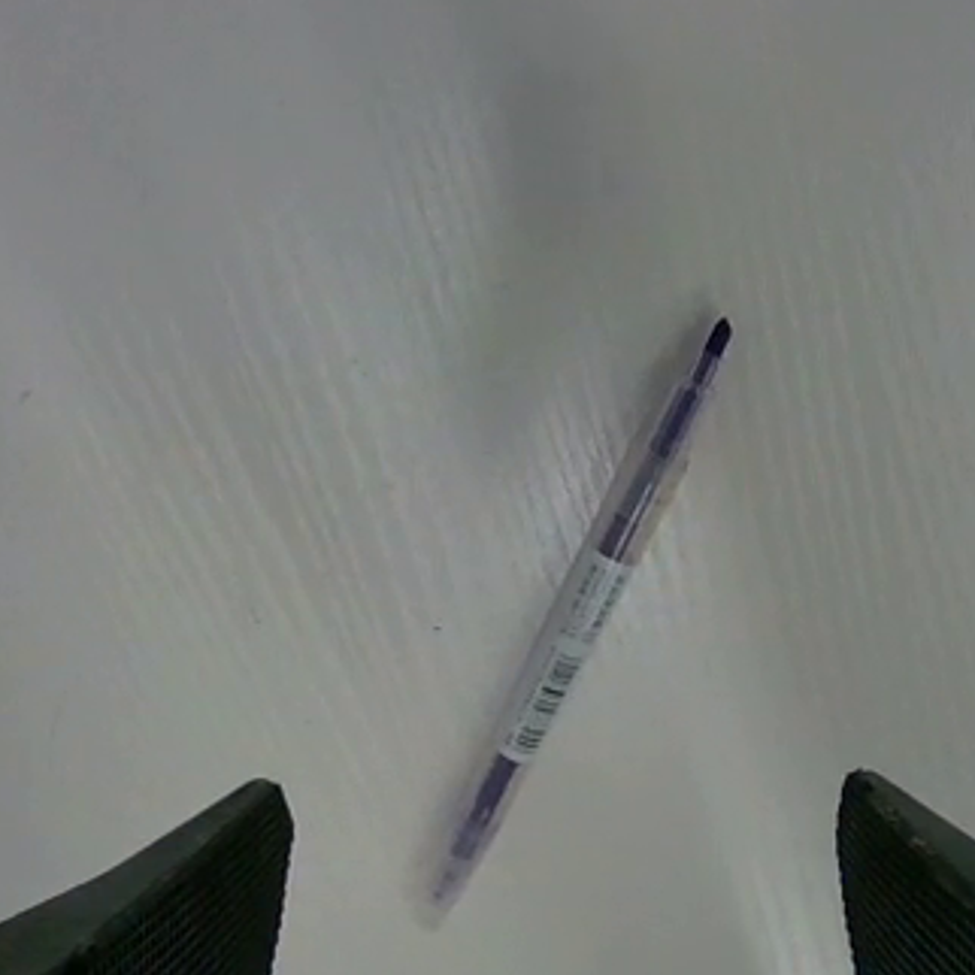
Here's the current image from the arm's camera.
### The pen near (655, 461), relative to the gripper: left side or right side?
right

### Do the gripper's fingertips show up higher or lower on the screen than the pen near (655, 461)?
lower

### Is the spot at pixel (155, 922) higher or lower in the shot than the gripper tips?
lower

